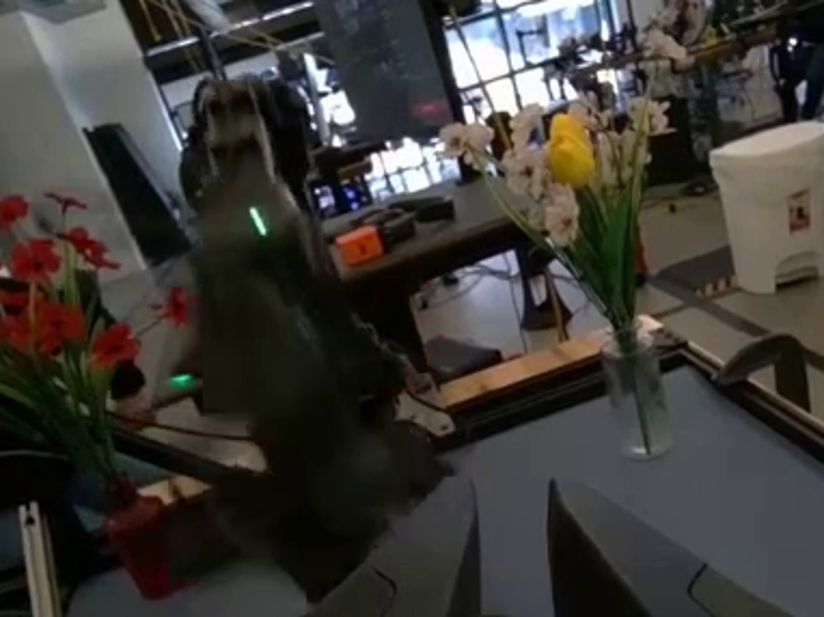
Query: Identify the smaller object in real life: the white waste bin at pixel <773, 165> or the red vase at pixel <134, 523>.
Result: the red vase
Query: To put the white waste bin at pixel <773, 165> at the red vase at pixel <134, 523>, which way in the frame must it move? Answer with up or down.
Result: down
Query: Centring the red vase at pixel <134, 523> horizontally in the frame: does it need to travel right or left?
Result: right
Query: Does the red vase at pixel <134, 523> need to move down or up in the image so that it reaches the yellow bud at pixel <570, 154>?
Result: up
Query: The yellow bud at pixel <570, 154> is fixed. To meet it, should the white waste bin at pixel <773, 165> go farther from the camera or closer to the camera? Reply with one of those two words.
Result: closer
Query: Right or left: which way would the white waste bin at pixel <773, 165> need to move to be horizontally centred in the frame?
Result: left
